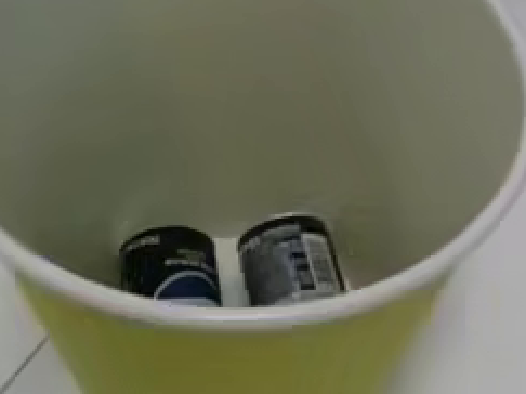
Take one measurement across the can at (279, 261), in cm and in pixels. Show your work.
Physical size ≈ 5.0 cm
Edge pixels: (242, 271), (332, 249)
Apparent size = sqrt((332 - 242)^2 + (271 - 249)^2) = 93 px
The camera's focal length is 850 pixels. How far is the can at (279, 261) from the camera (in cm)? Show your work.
Distance from the camera = focal length * physical size / apparent size = 850 * 5.0 / 93 = 45.7 cm
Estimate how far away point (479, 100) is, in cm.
34.1
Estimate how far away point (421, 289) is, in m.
0.254
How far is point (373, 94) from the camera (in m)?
0.408
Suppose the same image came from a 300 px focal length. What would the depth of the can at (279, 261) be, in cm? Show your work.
Distance from the camera = focal length * physical size / apparent size = 300 * 5.0 / 93 = 16.1 cm
